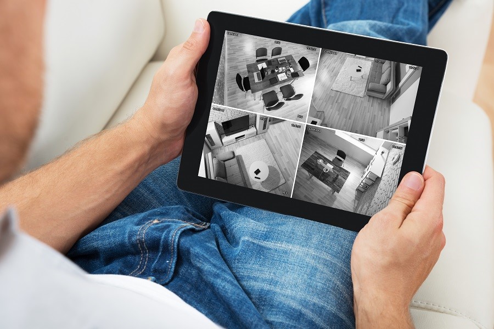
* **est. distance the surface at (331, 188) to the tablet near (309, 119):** 7.4 cm
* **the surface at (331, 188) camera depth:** 49.9 cm
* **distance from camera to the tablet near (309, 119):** 50.5 cm
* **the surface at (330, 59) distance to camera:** 49.5 cm
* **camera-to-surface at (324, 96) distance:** 50.3 cm
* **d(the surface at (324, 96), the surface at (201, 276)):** 21.7 cm
